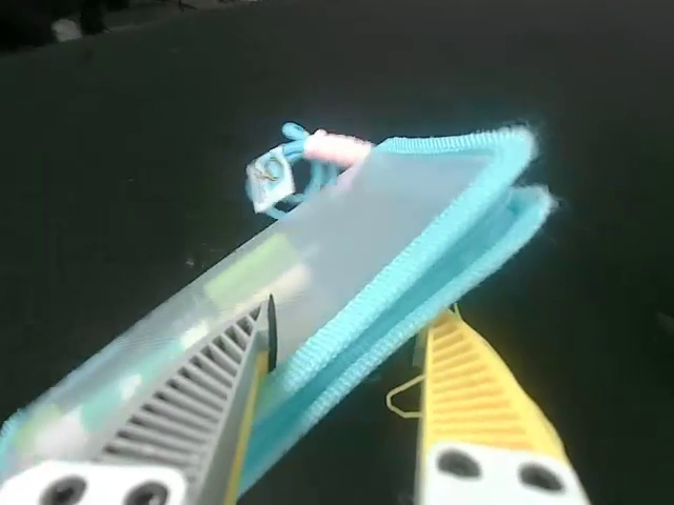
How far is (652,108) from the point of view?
36.9 cm

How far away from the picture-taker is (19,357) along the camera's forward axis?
0.26 m

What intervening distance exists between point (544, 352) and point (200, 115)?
28.1 centimetres

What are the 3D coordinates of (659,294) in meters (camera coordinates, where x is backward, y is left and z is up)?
(-0.286, -0.199, -0.028)

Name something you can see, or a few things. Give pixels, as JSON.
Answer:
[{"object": "pouch", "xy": [348, 242]}]

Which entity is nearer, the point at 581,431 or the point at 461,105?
the point at 581,431

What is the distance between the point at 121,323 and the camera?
0.878ft

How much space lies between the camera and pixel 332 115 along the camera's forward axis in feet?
1.18

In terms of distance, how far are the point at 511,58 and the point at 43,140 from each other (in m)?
0.37

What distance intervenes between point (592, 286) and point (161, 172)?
0.28m

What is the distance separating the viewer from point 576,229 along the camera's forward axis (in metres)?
0.31

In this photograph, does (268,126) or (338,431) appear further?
(268,126)

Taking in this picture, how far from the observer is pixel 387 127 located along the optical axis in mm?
354

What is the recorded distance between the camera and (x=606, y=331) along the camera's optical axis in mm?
273

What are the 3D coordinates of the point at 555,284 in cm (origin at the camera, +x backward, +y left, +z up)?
(-28.7, -13.7, -2.3)

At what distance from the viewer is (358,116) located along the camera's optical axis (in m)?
0.36

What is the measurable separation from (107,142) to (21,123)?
0.224 feet
